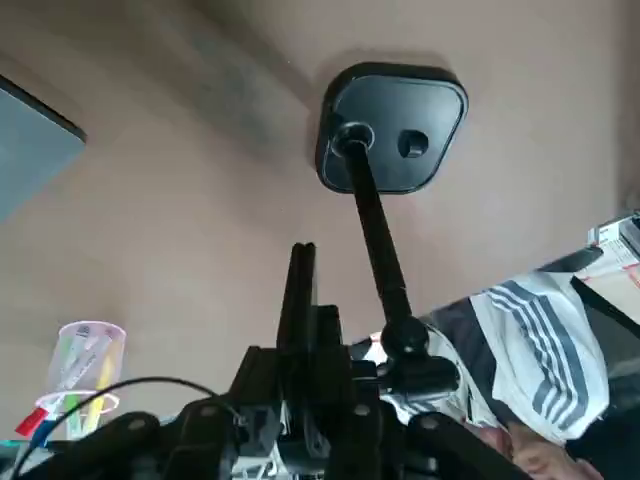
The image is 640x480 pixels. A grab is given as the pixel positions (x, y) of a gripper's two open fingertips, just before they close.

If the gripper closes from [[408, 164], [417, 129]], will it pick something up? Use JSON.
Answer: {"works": true}

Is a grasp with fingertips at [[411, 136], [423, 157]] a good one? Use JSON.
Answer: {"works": false, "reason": "blocked"}

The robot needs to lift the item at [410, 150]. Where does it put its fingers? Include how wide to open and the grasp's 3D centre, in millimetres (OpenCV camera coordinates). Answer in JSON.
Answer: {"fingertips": [[410, 164], [419, 129]], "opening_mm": 38, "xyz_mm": [82, -87, 346]}

